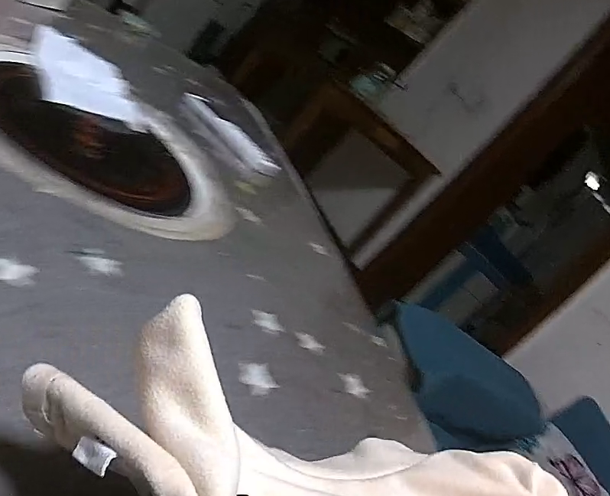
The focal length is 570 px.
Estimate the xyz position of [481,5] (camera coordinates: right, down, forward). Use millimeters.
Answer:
(1028, -1395, 2917)

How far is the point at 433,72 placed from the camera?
9.823 feet

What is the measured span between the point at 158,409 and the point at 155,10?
4628 mm

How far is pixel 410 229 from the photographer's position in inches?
105.85

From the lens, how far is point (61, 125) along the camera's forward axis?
450 millimetres

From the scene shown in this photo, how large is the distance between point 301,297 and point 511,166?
2324 mm

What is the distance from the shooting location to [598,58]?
89.96 inches

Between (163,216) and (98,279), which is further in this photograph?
(163,216)

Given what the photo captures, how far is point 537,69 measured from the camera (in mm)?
2485

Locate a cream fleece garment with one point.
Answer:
(385, 483)

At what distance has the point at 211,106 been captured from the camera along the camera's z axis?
2.592ft

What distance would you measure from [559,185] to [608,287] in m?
2.054

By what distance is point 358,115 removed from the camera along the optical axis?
2365mm

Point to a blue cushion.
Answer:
(471,383)

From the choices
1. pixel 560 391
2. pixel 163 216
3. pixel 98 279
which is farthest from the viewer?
pixel 560 391

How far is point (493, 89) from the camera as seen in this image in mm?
2648

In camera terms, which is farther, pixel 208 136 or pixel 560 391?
pixel 560 391

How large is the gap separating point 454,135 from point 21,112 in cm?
253.2

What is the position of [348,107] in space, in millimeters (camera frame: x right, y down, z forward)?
(195, -587, 2328)
